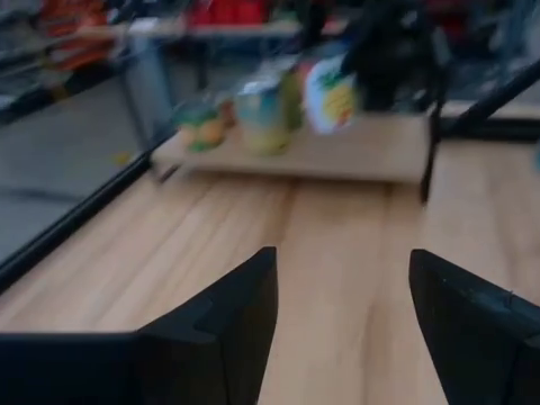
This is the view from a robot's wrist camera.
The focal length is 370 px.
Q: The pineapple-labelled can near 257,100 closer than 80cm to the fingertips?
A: yes
